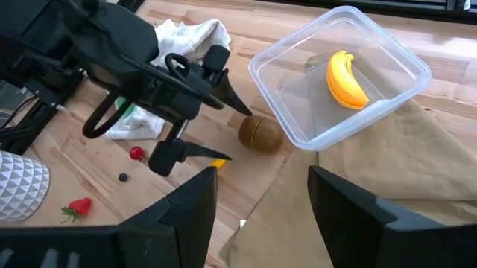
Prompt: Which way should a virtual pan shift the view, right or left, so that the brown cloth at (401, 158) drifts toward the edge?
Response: left

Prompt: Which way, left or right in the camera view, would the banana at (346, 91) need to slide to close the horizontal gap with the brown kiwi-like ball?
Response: left

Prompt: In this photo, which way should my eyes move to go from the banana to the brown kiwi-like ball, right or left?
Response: left

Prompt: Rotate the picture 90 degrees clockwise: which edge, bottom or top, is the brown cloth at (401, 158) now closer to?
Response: bottom

